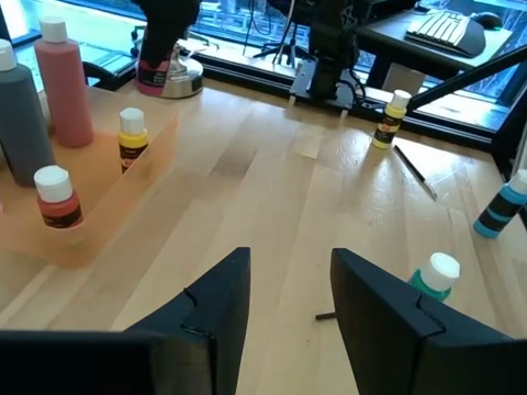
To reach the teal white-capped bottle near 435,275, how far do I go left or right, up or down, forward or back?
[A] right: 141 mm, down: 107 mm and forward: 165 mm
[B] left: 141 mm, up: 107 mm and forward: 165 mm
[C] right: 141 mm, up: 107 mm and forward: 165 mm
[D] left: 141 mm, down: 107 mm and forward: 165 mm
[A]
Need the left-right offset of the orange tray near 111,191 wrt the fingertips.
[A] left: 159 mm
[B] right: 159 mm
[A]
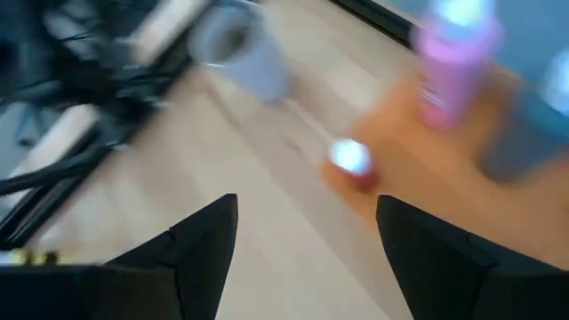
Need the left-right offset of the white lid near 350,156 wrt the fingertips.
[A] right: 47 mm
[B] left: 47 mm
[A]
